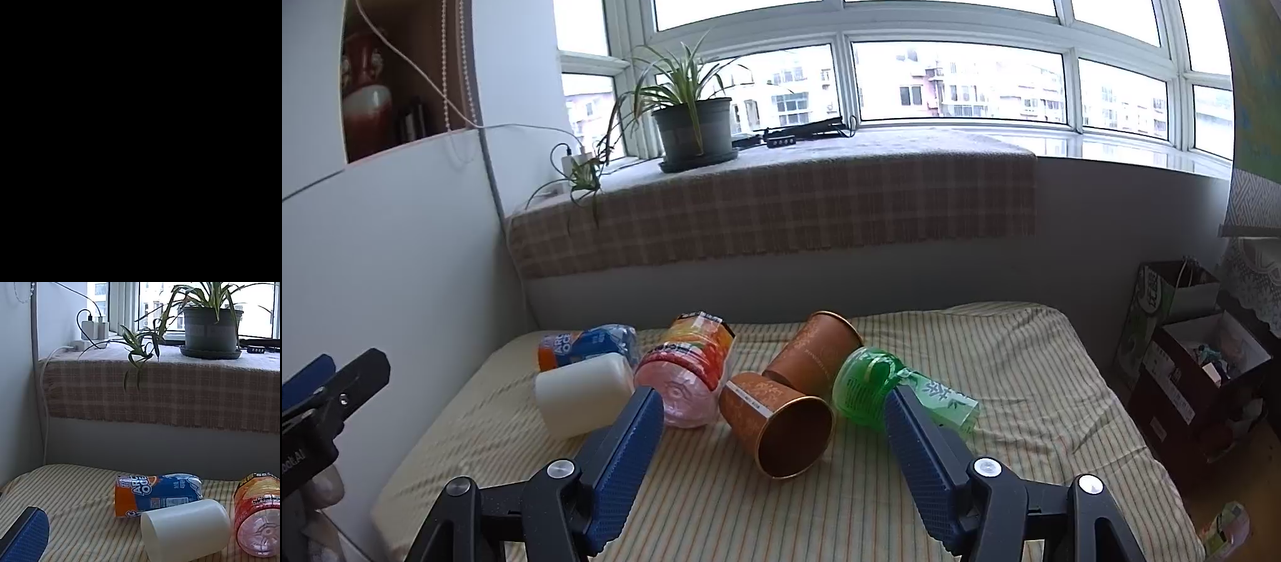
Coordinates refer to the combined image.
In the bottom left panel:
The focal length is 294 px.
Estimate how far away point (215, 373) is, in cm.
57.2
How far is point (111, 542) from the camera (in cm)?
37.4
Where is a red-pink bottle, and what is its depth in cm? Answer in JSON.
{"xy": [261, 513], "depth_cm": 32.8}
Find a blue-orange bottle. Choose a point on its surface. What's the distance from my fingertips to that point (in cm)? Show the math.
Where the fingertips would meet: at (166, 505), depth ≈ 13.1 cm
Blue-orange bottle: at (157, 491), depth ≈ 40.2 cm
Ahead = object depth - fingertip depth = 40.2 - 13.1 = 27.1 cm
Right of the fingertips ≈ -1.4 cm
Down from the fingertips ≈ 5.3 cm
Straight-line distance = √(ahead² + right² + down²) = √(27.1² + (-1.4)² + 5.3²) = 27.6 cm
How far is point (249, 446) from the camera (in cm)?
61.0
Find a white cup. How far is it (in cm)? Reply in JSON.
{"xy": [185, 539], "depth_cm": 31.3}
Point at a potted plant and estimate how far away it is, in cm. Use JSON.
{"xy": [208, 322], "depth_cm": 63.2}
